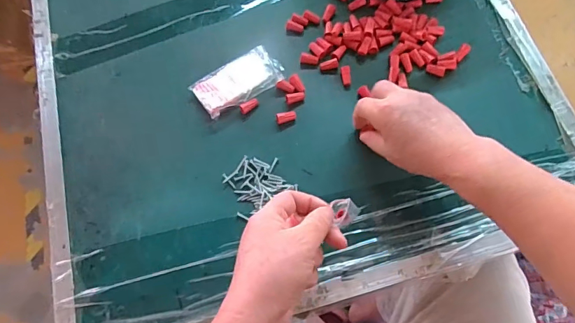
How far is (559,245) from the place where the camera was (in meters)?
0.308

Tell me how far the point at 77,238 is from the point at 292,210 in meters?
0.249

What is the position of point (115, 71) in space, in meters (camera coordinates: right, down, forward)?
(-0.214, -0.111, 0.521)

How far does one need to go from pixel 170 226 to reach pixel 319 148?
0.611 ft

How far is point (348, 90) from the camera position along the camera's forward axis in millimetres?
513

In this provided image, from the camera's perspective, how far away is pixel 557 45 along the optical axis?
1432 millimetres

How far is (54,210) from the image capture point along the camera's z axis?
46.4cm

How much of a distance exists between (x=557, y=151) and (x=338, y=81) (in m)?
0.261

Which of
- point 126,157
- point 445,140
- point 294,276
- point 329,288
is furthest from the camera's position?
point 126,157

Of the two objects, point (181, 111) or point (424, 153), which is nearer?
point (424, 153)

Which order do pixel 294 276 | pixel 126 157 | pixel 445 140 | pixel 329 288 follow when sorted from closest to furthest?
pixel 294 276, pixel 445 140, pixel 329 288, pixel 126 157

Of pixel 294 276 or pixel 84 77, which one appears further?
pixel 84 77

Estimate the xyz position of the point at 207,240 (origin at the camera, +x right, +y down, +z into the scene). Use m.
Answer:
(-0.083, 0.083, 0.442)

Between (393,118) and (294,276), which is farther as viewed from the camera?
(393,118)

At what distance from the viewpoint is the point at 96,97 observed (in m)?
0.512

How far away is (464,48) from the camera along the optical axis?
1.691ft

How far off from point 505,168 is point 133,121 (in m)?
0.395

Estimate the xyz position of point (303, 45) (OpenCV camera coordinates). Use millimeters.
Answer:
(21, -147, 531)

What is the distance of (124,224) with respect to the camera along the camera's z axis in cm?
45.7

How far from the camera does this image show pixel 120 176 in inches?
18.87

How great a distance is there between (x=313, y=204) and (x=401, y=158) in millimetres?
100

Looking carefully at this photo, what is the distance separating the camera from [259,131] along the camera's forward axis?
489 millimetres

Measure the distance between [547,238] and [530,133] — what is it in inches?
8.40
